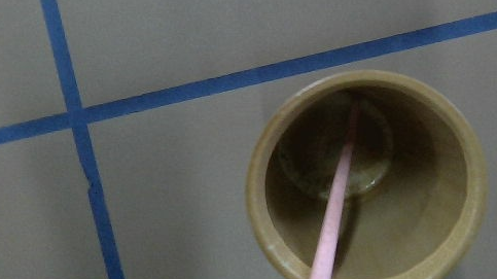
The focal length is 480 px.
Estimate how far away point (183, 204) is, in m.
0.297
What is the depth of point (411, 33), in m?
0.288
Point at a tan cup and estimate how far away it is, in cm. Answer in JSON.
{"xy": [415, 254], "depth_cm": 17.7}
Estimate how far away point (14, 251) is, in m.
0.300
